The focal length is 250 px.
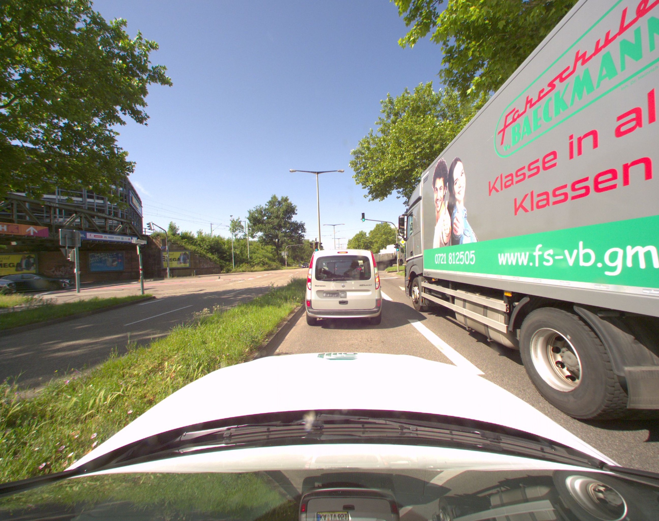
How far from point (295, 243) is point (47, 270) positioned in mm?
46987

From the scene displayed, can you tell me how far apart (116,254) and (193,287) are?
25069mm

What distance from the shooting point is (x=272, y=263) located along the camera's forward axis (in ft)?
188

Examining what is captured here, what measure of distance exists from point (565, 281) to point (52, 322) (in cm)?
1269

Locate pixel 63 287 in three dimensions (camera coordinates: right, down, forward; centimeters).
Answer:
(-2467, 259, 2245)

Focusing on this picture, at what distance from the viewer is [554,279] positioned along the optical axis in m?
2.43

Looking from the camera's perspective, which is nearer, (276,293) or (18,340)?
(18,340)

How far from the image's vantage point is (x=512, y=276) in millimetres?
3118

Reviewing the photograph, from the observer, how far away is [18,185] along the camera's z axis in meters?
10.6

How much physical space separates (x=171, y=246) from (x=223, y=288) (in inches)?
1106

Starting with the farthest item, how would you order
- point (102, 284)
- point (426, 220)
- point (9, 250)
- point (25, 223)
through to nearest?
point (9, 250) > point (102, 284) > point (25, 223) > point (426, 220)

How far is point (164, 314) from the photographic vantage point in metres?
8.40

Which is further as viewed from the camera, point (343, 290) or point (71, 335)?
point (71, 335)

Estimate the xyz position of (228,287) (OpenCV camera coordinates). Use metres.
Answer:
(-7.67, 2.05, 17.98)

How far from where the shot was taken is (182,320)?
23.4 ft

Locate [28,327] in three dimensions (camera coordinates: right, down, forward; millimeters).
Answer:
(-9032, 1984, 7282)

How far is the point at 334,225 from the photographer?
60043 millimetres

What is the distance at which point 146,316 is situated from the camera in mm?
8301

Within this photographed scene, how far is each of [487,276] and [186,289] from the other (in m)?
20.1

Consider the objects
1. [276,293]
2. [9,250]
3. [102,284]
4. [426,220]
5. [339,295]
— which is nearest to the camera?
[339,295]

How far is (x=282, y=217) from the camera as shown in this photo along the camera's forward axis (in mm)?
69045

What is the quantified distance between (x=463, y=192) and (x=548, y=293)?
3.13m

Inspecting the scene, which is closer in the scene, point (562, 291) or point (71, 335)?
point (562, 291)
